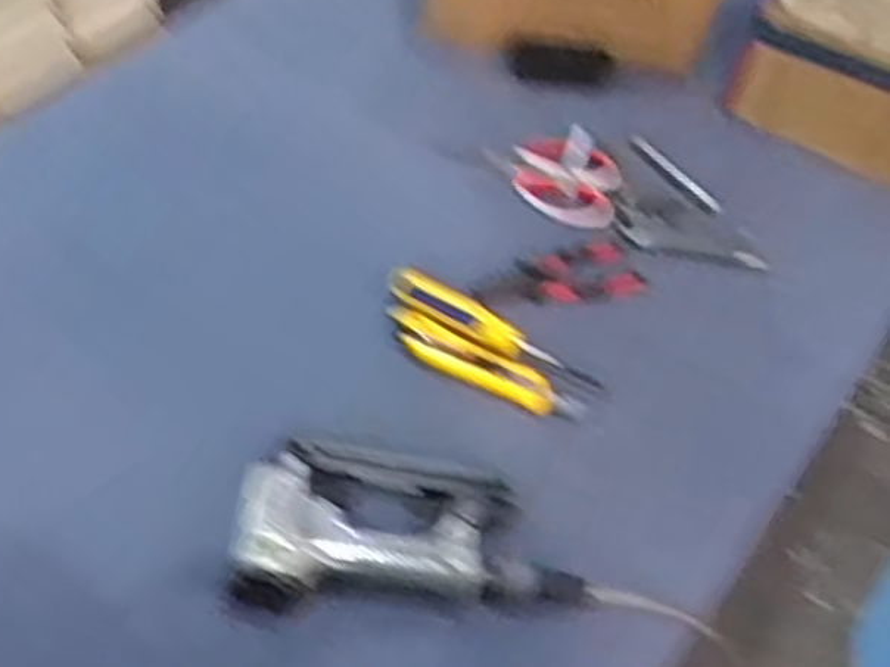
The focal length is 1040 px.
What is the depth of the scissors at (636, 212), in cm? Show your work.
Opposite edges: (511, 175), (768, 262)
True span across the line of sight: about 26.0 cm
Span in pixels = sqrt((768 - 511)^2 + (262 - 175)^2) = 271 px
Depth = focal length * true span / span in pixels = 1040 * 26.0 / 271 = 99.8 cm
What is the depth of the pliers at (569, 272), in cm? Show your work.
Opposite edges: (475, 298), (630, 268)
True span across the line of sight: about 14.4 cm
Span in pixels = sqrt((630 - 475)^2 + (298 - 268)^2) = 158 px
Depth = focal length * true span / span in pixels = 1040 * 14.4 / 158 = 94.8 cm
